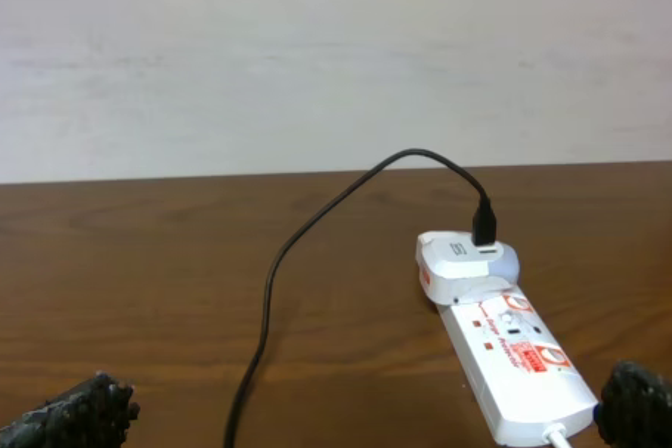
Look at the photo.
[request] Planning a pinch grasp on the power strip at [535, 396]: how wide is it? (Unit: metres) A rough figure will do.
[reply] Best guess: 0.06 m.
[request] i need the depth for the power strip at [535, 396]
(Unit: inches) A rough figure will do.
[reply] The camera is 11 in from the power strip at [535, 396].
